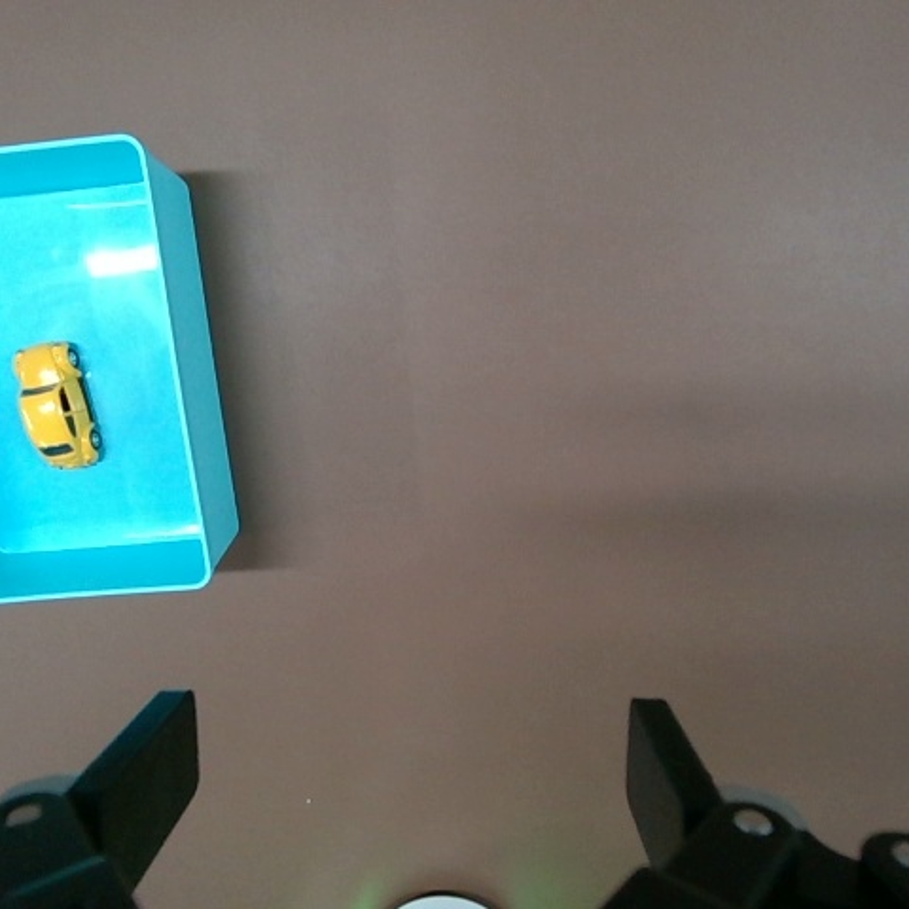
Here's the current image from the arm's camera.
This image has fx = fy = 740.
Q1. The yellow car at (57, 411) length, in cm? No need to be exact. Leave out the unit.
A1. 10

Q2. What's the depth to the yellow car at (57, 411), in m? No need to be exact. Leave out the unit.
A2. 0.58

